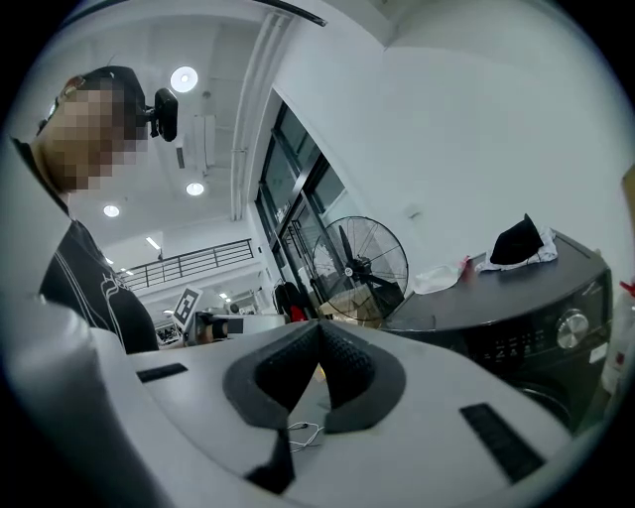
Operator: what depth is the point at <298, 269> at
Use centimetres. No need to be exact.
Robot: 364 centimetres
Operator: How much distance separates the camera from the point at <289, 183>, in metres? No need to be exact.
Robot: 3.08 metres
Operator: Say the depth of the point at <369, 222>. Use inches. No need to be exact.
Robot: 39 inches
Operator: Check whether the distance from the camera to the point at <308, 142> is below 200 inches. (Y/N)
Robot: Y
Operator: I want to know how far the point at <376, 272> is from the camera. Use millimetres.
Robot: 1024 millimetres
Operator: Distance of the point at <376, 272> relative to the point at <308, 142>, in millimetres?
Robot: 2555 millimetres
